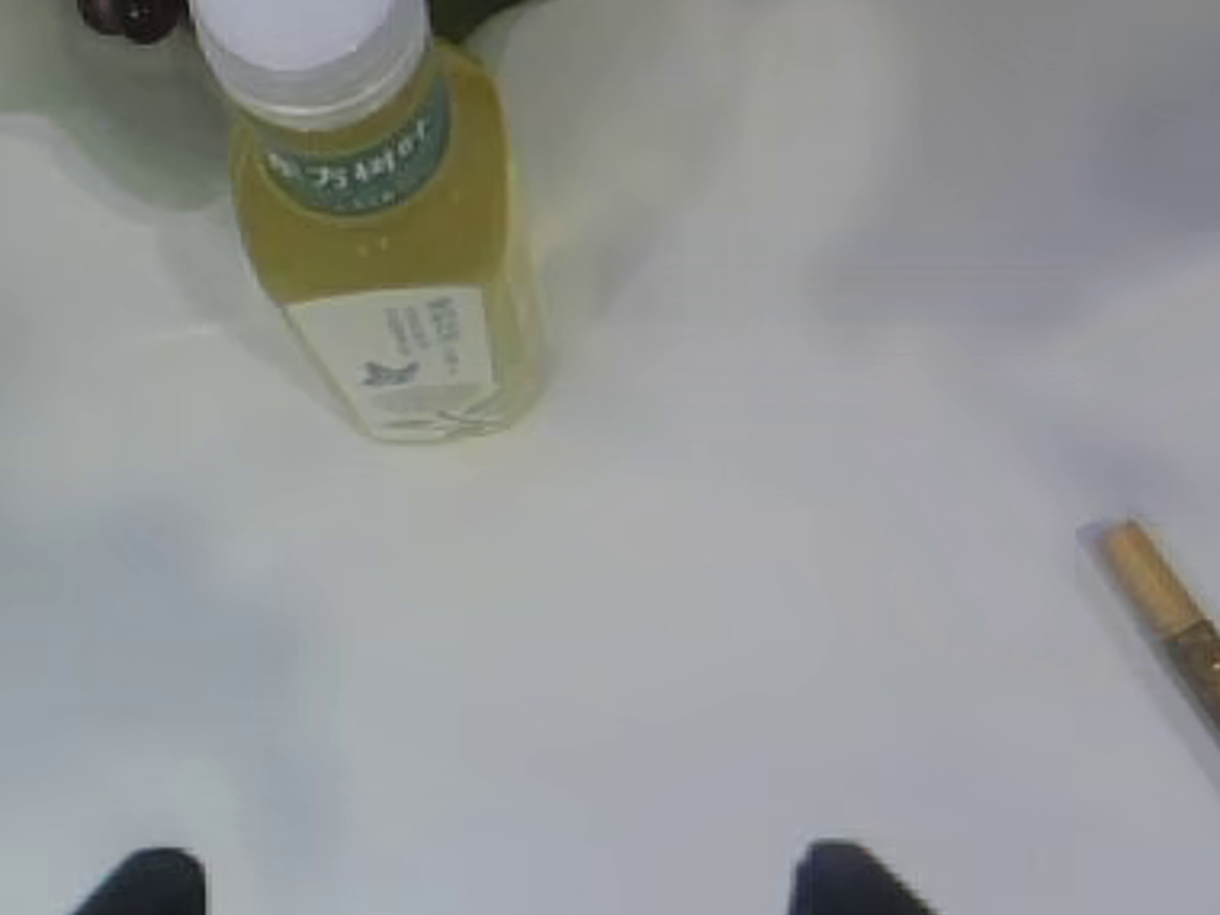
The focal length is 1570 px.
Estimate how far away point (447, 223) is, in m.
0.330
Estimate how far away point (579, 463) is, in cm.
45.9
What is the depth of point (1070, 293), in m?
0.453
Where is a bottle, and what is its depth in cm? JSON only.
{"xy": [370, 139], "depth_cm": 29.6}
